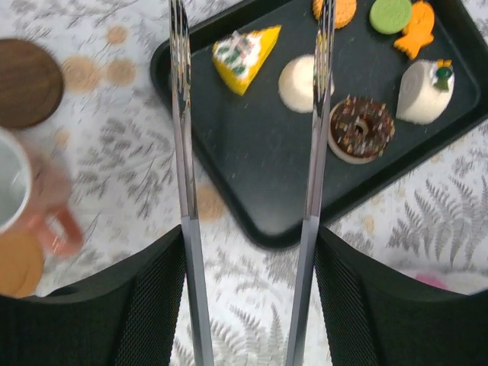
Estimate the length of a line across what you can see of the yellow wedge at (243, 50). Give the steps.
True size ≈ 4.3 cm
Edge pixels: (225, 39), (263, 63)
Apparent size = sqrt((263 - 225)^2 + (63 - 39)^2) = 45 px
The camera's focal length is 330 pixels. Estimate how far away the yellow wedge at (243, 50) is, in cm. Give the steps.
Depth = focal length * true size / apparent size = 330 * 4.3 / 45 = 31.5 cm
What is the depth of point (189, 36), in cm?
32.3
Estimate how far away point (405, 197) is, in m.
0.368
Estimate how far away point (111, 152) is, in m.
0.328
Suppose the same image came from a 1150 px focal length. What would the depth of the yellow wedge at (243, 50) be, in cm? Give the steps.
Depth = focal length * true size / apparent size = 1150 * 4.3 / 45 = 109.9 cm
